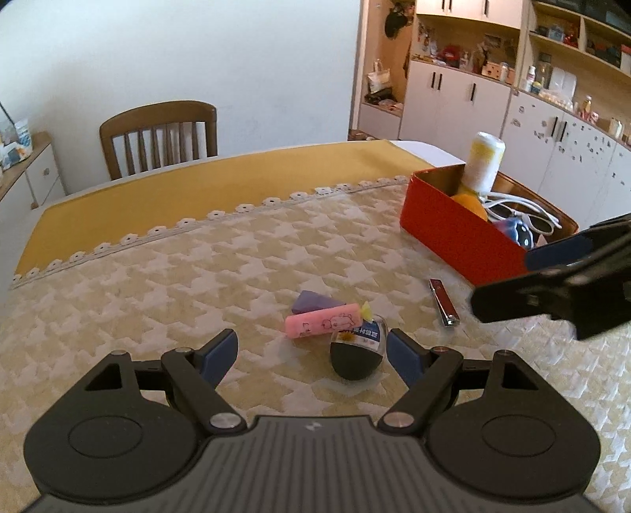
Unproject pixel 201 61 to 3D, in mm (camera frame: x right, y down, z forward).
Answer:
(-399, -723, 822)

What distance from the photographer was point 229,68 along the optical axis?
0.890 metres

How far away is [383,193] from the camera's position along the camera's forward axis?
15.29 inches

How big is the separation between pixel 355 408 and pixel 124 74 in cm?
113.1

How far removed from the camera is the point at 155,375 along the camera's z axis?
0.082 m

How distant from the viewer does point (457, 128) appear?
76.21 inches

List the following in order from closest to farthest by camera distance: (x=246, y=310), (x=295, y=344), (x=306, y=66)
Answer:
(x=295, y=344), (x=246, y=310), (x=306, y=66)

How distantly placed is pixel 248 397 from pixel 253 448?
13.4 centimetres

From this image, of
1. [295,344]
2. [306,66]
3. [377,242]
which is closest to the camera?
[295,344]

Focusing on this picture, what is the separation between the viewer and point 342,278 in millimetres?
259

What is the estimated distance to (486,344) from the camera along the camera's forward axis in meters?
0.208

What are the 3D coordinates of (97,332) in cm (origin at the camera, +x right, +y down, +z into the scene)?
(-17.7, 5.8, 19.1)

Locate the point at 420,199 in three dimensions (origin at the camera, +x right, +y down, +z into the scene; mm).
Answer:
(114, -67, 291)

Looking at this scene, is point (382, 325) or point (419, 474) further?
point (382, 325)

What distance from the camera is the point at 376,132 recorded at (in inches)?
109.16

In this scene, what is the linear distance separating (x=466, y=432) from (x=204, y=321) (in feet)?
0.661

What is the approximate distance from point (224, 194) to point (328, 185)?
140mm

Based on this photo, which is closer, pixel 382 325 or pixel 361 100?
pixel 382 325

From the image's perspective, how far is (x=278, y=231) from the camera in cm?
30.7

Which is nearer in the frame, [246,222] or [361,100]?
[246,222]

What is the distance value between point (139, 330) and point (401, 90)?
3141 mm

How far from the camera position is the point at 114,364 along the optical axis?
0.079 m

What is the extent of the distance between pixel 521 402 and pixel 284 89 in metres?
1.256
